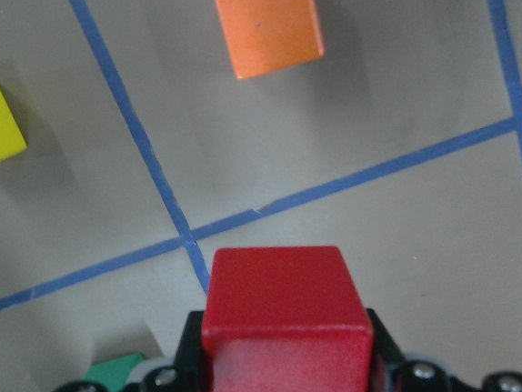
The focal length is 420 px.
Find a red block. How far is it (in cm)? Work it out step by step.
Position in the image: (286, 335)
Edge pixels: (203, 322), (369, 322)
Apparent span = 369 − 203 = 166 px
Actual span ≈ 5.0 cm
Distance from the camera = focal length × actual span ÷ apparent span = 420 × 5.0 ÷ 166 = 12.7 cm
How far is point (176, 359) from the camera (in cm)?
12.1
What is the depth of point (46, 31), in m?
0.278
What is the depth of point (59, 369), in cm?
36.6
